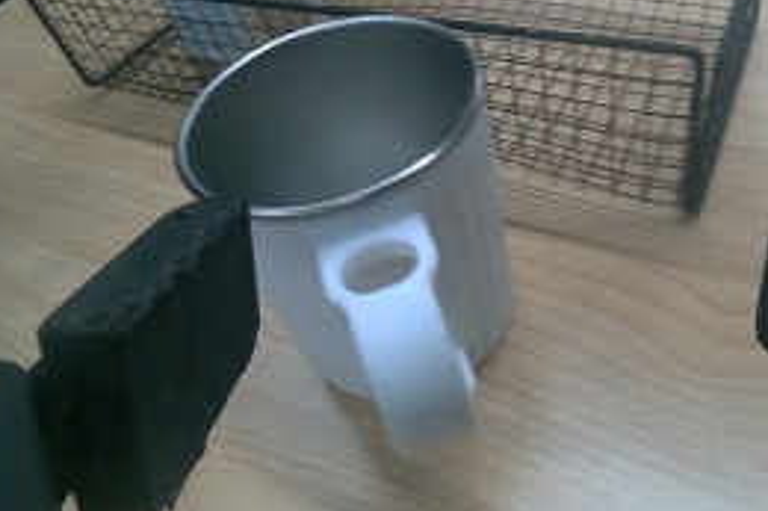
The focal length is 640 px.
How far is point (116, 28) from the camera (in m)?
0.477
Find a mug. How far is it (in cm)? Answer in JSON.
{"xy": [379, 234], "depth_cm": 15.1}
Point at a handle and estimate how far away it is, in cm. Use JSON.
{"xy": [400, 326], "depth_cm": 13.6}
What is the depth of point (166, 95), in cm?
39.4
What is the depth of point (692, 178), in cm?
24.3
